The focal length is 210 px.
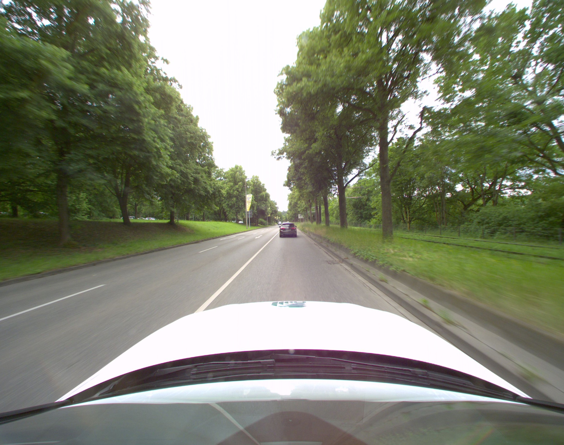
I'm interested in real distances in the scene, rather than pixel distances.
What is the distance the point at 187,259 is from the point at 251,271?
12.8 feet

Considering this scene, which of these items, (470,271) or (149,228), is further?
(149,228)

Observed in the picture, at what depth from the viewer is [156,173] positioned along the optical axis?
1243 centimetres

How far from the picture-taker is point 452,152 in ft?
18.1

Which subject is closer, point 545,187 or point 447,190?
point 545,187

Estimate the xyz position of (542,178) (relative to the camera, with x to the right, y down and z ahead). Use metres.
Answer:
(17.67, -2.91, 14.55)

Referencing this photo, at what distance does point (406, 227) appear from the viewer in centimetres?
3382

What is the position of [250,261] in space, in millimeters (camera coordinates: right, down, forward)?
(-1399, 1568, 8429)

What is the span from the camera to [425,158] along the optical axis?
679 centimetres

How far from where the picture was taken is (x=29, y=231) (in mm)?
11619

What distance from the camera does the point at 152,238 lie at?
18.2 metres

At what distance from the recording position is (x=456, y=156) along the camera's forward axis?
5576mm

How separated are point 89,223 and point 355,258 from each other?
2004cm

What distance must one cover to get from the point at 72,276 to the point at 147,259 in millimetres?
3129

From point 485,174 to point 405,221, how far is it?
11768 mm

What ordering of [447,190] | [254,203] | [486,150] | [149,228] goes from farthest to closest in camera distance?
1. [254,203]
2. [447,190]
3. [149,228]
4. [486,150]

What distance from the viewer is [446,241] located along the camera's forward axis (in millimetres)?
14997

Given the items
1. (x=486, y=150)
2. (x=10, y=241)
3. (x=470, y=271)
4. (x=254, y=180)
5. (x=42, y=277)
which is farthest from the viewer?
(x=254, y=180)

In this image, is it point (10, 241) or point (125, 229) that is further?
point (125, 229)

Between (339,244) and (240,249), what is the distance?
5.43 m

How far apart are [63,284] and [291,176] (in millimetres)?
12306

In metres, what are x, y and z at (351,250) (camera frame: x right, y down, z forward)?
(2.49, 1.11, 8.02)

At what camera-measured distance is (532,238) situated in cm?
1434
